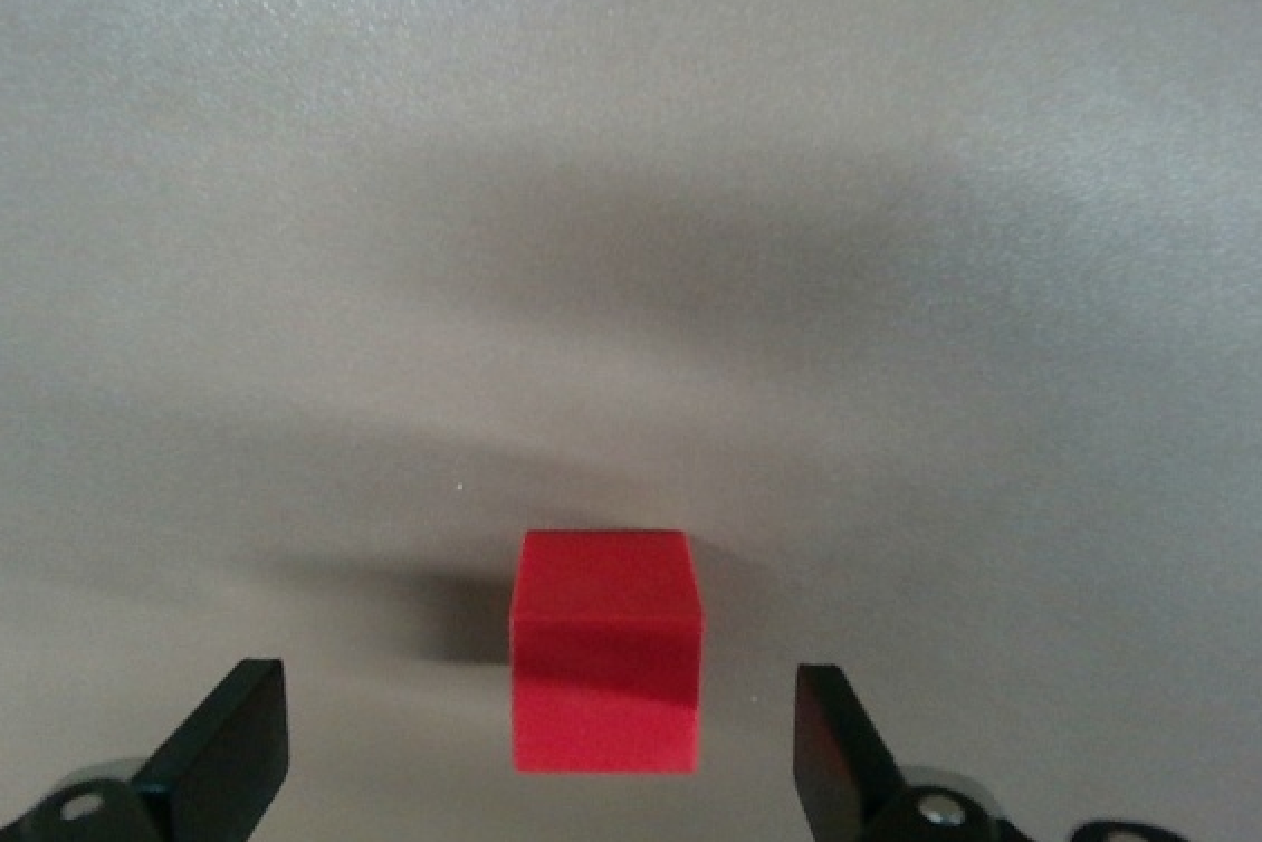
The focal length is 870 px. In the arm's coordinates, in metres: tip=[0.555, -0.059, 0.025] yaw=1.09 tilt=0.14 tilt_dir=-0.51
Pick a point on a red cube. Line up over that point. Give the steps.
Red cube: pixel (608, 651)
Spot straight below the gripper: (542, 718)
Gap right in the picture: about 0.013 m
Gap up in the picture: about 0.020 m
Picture right, in the arm's axes = (cos(yaw), sin(yaw)) = (cos(1.09), sin(1.09)) = (0.462, 0.887)
Picture up, in the arm's axes = (-sin(yaw), cos(yaw)) = (-0.887, 0.462)
Move = gap right * picture right + gap up * picture up = 0.013 * (0.462, 0.887) + 0.020 * (-0.887, 0.462) = (-0.012, 0.021) m
Target = tip + move = (0.555, -0.059) + (-0.012, 0.021) = (0.543, -0.038) m
Length of the move = sqrt((-0.012)^2 + 0.021^2) = 0.024 m
Already lined up (within 0.02 m)? 0.024 >= 0.02, so no
